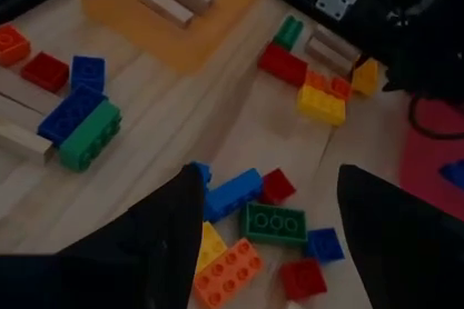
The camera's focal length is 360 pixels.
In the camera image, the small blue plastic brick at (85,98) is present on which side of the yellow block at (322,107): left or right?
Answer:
Left
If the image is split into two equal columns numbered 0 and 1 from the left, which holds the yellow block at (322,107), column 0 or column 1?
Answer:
Column 1
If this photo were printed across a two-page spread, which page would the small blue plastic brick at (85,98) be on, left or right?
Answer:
Left
